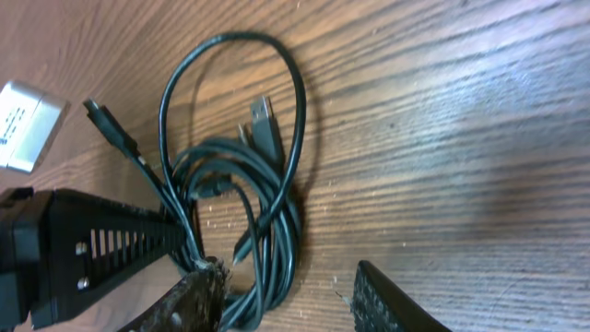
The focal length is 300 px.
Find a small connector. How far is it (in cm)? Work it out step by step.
Location: (267, 144)
Edge pixels: (257, 99), (272, 166)
Size in the image = √((272 - 257)² + (166 - 99)²) = 69 px
True size ≈ 4.2 cm
Distance from the camera = focal length × true size / size in the image = 300 × 4.2 / 69 = 18.3 cm
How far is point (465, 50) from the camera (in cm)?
11.9
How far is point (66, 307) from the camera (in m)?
0.16
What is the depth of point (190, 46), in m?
0.21
